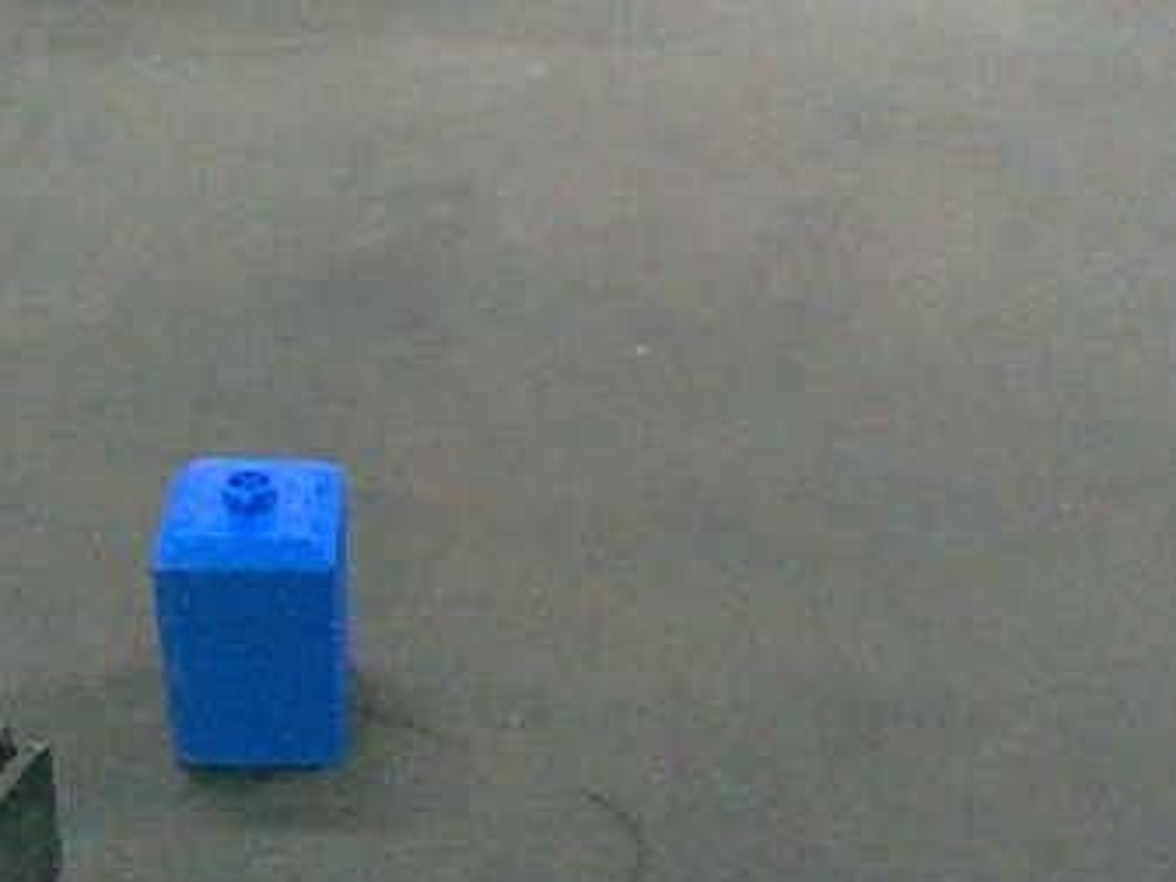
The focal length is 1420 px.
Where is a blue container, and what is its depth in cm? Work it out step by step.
Position in the image: (253, 547)
Edges: (250, 460), (250, 768)
Apparent size = 768 - 460 = 308 px
Actual size ≈ 8.4 cm
Depth = focal length * actual size / apparent size = 1420 * 8.4 / 308 = 38.7 cm
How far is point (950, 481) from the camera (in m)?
0.532
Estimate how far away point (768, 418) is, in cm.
56.7
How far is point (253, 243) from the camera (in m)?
0.692
